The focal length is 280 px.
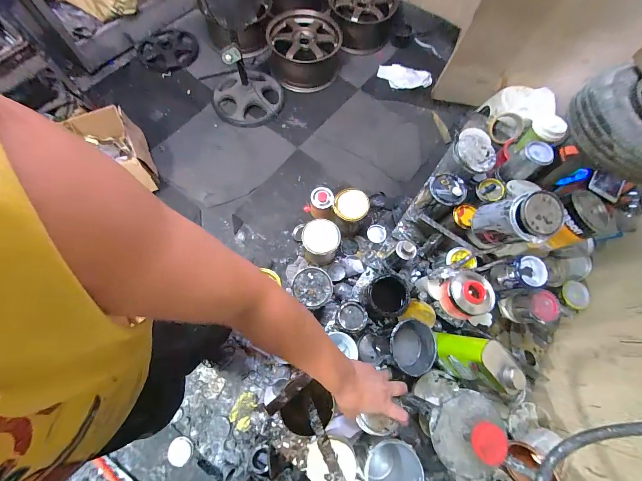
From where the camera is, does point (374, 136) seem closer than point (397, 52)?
Yes

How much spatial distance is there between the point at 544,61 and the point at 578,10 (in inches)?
9.89

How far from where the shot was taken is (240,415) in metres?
1.15

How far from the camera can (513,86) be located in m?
1.67

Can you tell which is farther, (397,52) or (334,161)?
(397,52)

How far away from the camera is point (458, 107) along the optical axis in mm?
1842

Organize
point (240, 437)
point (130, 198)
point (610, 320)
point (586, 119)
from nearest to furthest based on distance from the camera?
point (130, 198)
point (586, 119)
point (610, 320)
point (240, 437)

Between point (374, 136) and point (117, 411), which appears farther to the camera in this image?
point (374, 136)

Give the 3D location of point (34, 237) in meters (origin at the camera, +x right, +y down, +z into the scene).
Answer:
(-0.135, -0.001, 0.131)

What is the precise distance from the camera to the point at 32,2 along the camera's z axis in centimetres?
134.6

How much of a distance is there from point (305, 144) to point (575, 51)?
4.942 feet

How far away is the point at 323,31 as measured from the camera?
180.0cm

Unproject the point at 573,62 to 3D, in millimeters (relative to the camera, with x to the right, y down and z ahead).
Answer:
(1361, -959, 1499)

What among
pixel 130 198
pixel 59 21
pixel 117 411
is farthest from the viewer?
pixel 59 21

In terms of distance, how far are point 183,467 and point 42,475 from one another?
1.11 metres

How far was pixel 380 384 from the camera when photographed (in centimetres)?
49.6

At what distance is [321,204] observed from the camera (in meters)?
1.31

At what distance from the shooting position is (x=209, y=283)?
268mm

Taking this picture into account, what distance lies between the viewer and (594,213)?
639 mm

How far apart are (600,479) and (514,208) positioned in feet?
1.65

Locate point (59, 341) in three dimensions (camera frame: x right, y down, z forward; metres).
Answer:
(-0.161, 0.062, 0.171)

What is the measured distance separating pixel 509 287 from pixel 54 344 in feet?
2.43

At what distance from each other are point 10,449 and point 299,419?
441 millimetres
